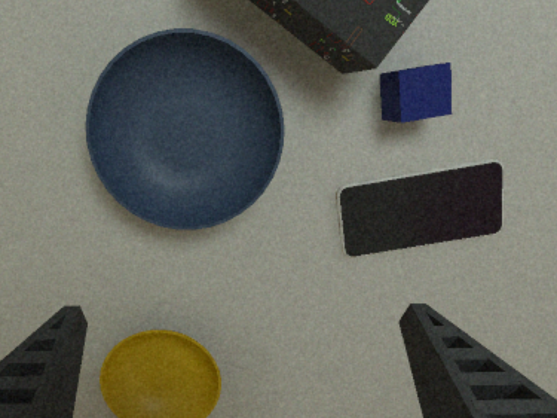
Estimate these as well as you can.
depth reading for the cube at (416, 92) ... 35.4 centimetres.
distance from camera to point (422, 216) ... 42.2 centimetres.
point (513, 148) distance to camera ... 42.5 centimetres.
point (192, 387) or the bowl at (184, 128) farther away ... Point (192, 387).
the phone at (421, 209) z-depth ... 42.0 centimetres.
distance the bowl at (184, 128) to the phone at (421, 209) ... 23.8 centimetres.
